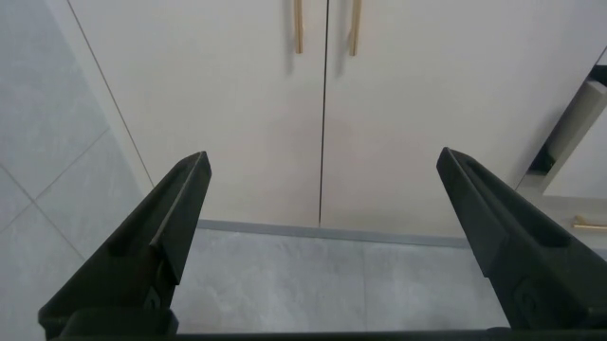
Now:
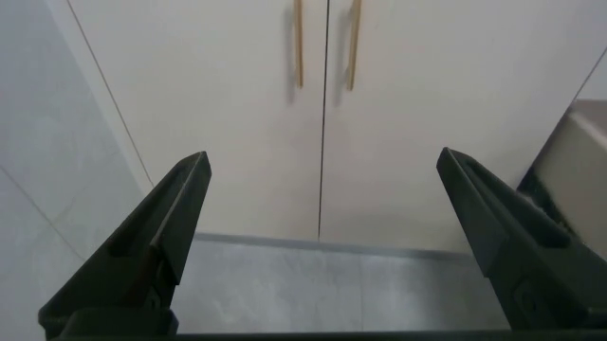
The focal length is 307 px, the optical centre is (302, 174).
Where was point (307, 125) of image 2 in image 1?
[307, 99]
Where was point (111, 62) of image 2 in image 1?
[99, 31]
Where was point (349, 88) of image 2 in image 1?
[352, 55]
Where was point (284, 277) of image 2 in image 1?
[283, 265]
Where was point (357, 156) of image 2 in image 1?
[360, 134]
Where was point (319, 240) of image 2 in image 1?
[319, 226]
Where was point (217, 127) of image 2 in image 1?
[212, 102]
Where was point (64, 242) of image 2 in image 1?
[49, 221]
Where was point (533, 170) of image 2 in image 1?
[546, 149]
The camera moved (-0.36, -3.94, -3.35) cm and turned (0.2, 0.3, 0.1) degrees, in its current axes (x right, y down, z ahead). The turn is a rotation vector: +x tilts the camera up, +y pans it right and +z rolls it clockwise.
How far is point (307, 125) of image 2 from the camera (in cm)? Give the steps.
In image 1: (307, 99)
Lens distortion: small
With the camera's turn undone = (307, 99) rotated by (-0.2, -0.3, -0.1) degrees = (305, 100)
Shift in y = 100 - 125 = -25 px
Pixels from centre = 100 - 174 = -74 px
Depth = (focal length * move down - pixels from centre * move ahead) / shift = (307 * (-3.94) - (-74) * (-3.35)) / (-25) = (-1209.58 - 247.9) / (-25) = -1457.48 / (-25) = 58.3 cm
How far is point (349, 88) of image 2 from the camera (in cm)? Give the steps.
In image 1: (352, 55)
Lens distortion: small
With the camera's turn undone = (352, 55) rotated by (-0.2, -0.3, -0.1) degrees = (350, 56)
Shift in y = 56 - 88 = -32 px
Pixels from centre = 56 - 174 = -118 px
Depth = (focal length * move down - pixels from centre * move ahead) / shift = (307 * (-3.94) - (-118) * (-3.35)) / (-32) = (-1209.58 - 395.3) / (-32) = -1604.88 / (-32) = 50.2 cm
